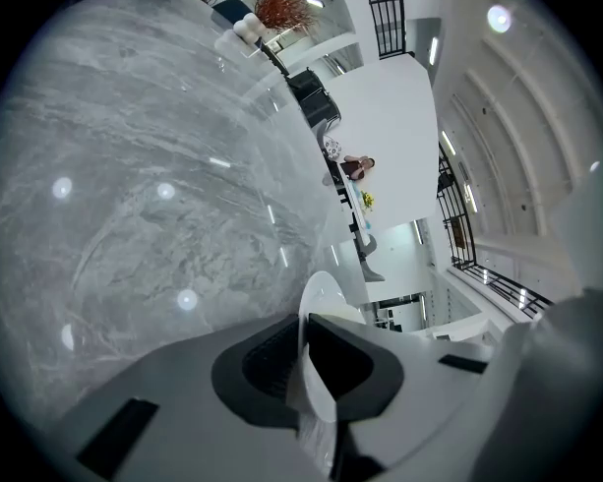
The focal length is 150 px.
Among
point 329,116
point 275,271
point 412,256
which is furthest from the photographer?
point 412,256

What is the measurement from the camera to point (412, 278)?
4062 millimetres

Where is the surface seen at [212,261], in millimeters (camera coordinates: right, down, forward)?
(-49, 11, 75)

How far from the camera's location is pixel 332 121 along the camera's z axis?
247.9 centimetres

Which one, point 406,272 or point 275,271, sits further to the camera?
point 406,272

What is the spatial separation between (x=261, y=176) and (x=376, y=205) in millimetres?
2984

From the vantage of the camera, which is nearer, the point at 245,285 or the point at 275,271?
the point at 245,285

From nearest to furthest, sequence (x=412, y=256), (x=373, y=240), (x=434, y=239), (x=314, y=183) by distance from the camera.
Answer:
(x=314, y=183) < (x=373, y=240) < (x=434, y=239) < (x=412, y=256)

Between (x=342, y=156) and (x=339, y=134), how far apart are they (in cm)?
51.0

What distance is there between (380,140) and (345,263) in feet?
10.350

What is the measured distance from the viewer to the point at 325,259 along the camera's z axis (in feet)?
0.715

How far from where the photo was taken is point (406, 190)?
236.9cm

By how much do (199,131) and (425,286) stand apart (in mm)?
5815

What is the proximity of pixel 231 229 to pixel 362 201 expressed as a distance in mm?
1499

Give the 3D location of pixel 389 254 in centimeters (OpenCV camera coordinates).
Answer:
(275.6, 42.1, 427.1)

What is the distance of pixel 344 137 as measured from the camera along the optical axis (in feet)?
8.407

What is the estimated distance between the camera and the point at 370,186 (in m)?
2.609

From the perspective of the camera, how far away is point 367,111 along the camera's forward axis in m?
2.255

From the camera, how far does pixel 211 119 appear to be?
9.3 centimetres

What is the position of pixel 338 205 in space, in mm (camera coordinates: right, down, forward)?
(119, -115, 459)

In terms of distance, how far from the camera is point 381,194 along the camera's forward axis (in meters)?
2.567

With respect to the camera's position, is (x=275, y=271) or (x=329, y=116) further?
(x=329, y=116)

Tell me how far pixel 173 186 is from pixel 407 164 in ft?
10.858
